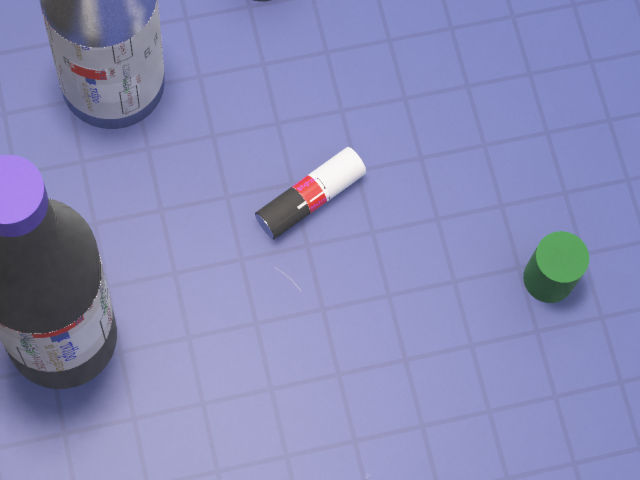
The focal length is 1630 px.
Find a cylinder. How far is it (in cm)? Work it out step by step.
Location: (556, 267)
Opposite edges: (534, 252), (577, 281)
Size in the image = √((577 − 534)² + (281 − 252)²) = 52 px
Real size ≈ 2.7 cm
Depth = focal length × real size / size in the image = 1630 × 2.7 / 52 = 84.6 cm
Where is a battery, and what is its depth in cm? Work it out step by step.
Location: (310, 193)
Opposite edges: (262, 227), (359, 158)
Size in the image = √((359 − 262)² + (227 − 158)²) = 119 px
Real size ≈ 6.7 cm
Depth = focal length × real size / size in the image = 1630 × 6.7 / 119 = 91.8 cm
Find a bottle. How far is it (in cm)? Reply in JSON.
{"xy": [50, 284], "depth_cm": 72.6}
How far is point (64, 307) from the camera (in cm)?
74.2
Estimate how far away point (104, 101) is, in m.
0.883
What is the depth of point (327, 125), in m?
0.929
